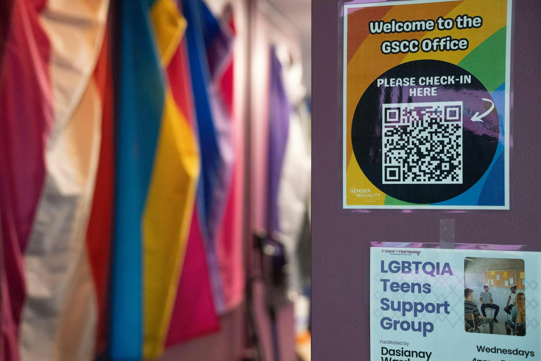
The camera sees the photo on poster at (494,296) at a depth of eight hundred thirty-two millimetres.
From the lens, the point at (508,159) is about eight hundred thirty-eight millimetres away.
The distance separating the photo on poster at (494,296) and the point at (423,208) is roughly one hundred forty-three millimetres.
The qr code sits eight hundred fifty-three millimetres from the camera.
Seen from the camera, the black circle on poster at (424,134) lies at a depth of eight hundred fifty-five millimetres.
